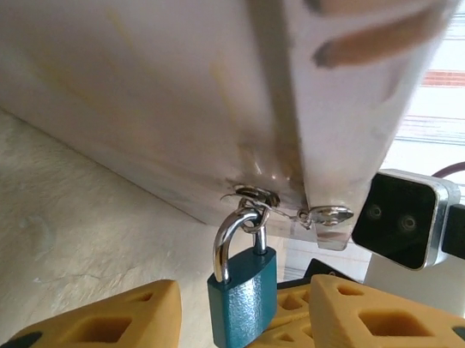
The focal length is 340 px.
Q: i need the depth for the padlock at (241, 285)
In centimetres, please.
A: roughly 9.3 centimetres
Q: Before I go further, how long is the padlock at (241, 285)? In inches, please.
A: roughly 1.5 inches
